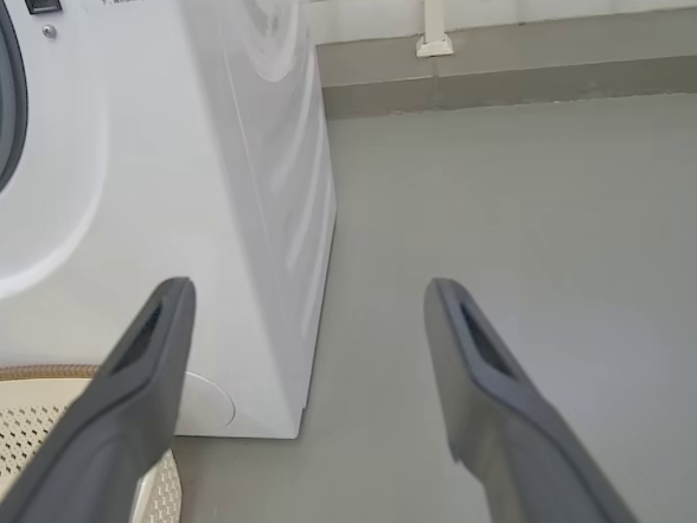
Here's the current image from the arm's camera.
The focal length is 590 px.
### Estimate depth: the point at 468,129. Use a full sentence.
The point at 468,129 appears at a camera distance of 1087 millimetres.

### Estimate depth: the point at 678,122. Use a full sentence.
The point at 678,122 appears at a camera distance of 1012 millimetres.

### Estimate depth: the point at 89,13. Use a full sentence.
The point at 89,13 appears at a camera distance of 317 millimetres.

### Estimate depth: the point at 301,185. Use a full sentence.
The point at 301,185 appears at a camera distance of 633 millimetres.

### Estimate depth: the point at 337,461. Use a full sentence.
The point at 337,461 appears at a camera distance of 580 millimetres.

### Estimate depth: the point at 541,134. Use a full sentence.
The point at 541,134 appears at a camera distance of 1042 millimetres.

